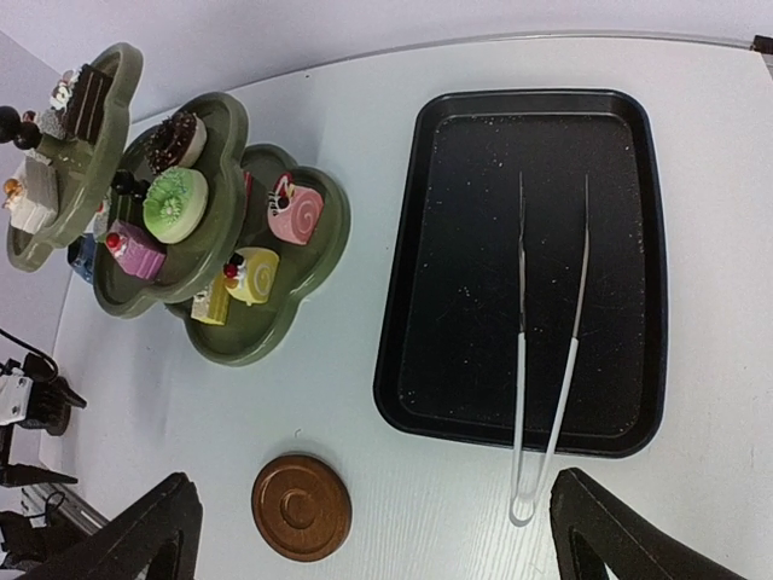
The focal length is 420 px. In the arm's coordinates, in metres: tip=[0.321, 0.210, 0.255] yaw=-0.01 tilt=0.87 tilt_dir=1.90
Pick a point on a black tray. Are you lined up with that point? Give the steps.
Black tray: pixel (443, 386)
Going straight down, the gripper lands at: (488, 449)
Offset right in the image ≈ -0.038 m
Offset up in the image ≈ 0.057 m
Image right, in the arm's axes = (cos(yaw), sin(yaw)) = (cos(-0.01), sin(-0.01)) = (1.000, -0.010)
Image up, in the arm's axes = (-sin(yaw), cos(yaw)) = (0.010, 1.000)
Move = offset right × image right + offset up × image up = -0.038 × (1.000, -0.010) + 0.057 × (0.010, 1.000) = (-0.037, 0.057) m
New position = tip + move = (0.321, 0.210) + (-0.037, 0.057) = (0.284, 0.267) m
Distance to move = √((-0.037)² + 0.057²) = 0.068 m
Lined up (within 0.02 m)? 0.068 ≥ 0.02, so no
